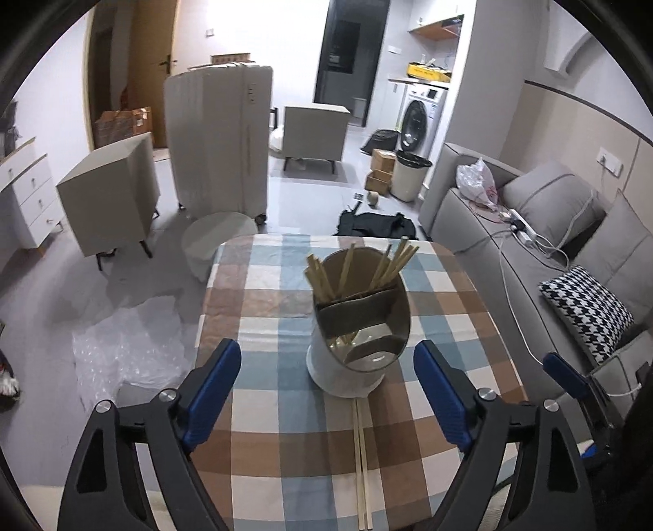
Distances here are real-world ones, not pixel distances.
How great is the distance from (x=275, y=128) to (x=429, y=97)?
1.454 metres

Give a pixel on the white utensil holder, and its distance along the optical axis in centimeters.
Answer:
[346,375], 26.7 centimeters

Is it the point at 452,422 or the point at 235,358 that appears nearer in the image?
the point at 452,422

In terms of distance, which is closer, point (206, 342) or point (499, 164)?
point (206, 342)

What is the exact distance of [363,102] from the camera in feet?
9.424

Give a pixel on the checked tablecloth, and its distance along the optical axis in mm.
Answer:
(260, 441), 268 mm

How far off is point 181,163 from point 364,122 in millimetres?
2901

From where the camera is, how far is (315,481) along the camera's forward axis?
9.42 inches

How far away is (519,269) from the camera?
2.085 feet

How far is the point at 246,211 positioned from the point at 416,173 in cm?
103.9

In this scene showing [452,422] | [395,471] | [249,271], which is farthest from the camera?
[249,271]

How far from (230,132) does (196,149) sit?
0.144 metres

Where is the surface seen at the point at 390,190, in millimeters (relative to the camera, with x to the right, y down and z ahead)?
(438, -595, 1596)

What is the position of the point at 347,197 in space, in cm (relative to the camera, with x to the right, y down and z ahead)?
(13.6, -49.9, 148.7)

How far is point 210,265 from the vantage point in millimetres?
733

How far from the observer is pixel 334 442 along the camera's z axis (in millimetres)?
280

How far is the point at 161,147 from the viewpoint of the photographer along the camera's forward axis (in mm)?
1975

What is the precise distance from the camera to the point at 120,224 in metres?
0.724

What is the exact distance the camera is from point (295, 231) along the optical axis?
1.174 meters
